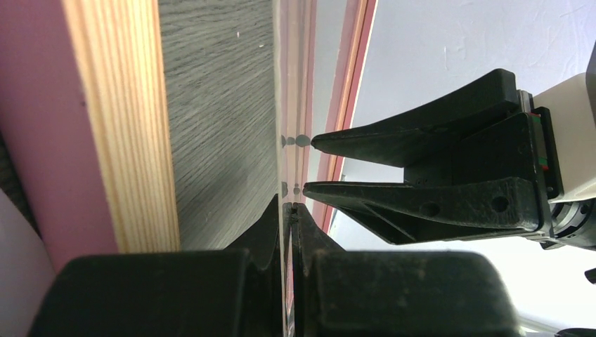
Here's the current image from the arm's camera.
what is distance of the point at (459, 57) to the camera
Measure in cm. The camera is 50.8 cm from the point at (459, 57).
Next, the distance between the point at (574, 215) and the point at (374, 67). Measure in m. I get 0.431 m.
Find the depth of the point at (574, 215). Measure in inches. Its depth is about 7.0 in.
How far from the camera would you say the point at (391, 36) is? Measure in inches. The point at (391, 36) sits about 20.4 in away.
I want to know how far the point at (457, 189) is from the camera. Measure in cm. It's roughly 15.2 cm from the lens.
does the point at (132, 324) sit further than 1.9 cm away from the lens Yep.
